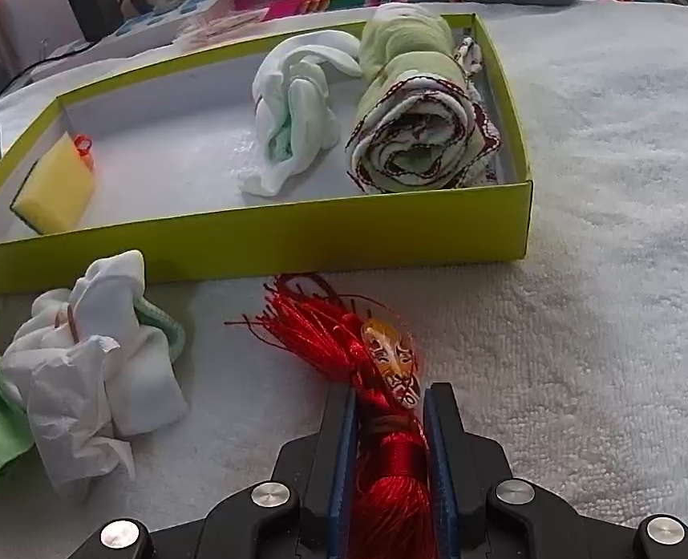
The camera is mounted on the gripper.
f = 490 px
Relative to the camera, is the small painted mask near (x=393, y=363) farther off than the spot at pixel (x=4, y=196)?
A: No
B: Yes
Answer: A
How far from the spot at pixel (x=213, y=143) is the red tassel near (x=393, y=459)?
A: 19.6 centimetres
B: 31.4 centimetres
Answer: A
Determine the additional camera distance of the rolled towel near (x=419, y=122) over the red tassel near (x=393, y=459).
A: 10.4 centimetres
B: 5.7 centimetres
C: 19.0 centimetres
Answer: B
